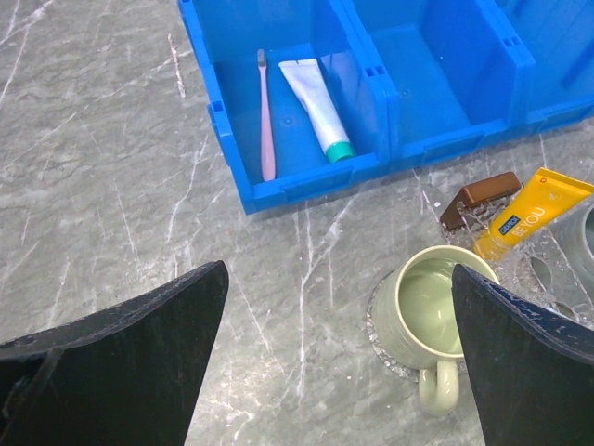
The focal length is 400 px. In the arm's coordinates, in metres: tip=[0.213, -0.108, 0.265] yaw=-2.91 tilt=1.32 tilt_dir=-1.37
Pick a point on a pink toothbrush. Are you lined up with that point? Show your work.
Pink toothbrush: pixel (266, 135)
Going straight down, the gripper lands at: (316, 355)
Error right in the image ≈ -0.068 m
Error up in the image ≈ 0.235 m
Image right, in the arm's axes = (cos(yaw), sin(yaw)) = (cos(-2.91), sin(-2.91)) = (-0.973, -0.230)
Image up, in the arm's axes = (-sin(yaw), cos(yaw)) = (0.230, -0.973)
Move = error right * image right + error up * image up = -0.068 * (-0.973, -0.230) + 0.235 * (0.230, -0.973) = (0.120, -0.213) m
Goal = tip + move = (0.213, -0.108) + (0.120, -0.213) = (0.333, -0.321) m
Length of the move = sqrt(0.120^2 + (-0.213)^2) = 0.244 m
Lined up (within 0.02 m)? 0.244 >= 0.02, so no
